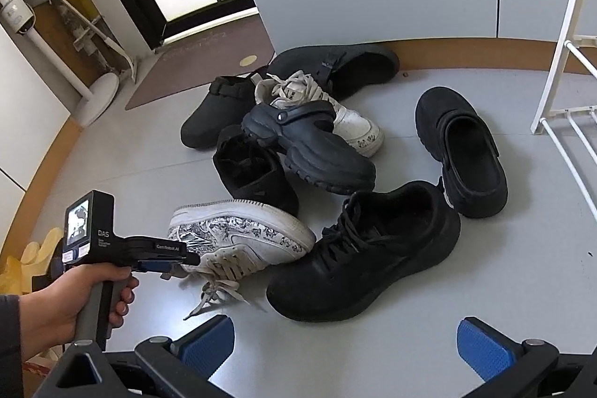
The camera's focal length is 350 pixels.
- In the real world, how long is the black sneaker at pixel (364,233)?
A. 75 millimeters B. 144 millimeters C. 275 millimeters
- C
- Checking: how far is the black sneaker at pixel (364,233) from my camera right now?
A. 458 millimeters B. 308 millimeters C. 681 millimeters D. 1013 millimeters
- A
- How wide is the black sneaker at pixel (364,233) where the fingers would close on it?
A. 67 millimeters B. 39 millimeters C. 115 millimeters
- C
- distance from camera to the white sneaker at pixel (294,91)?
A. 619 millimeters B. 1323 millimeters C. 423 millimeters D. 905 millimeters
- A
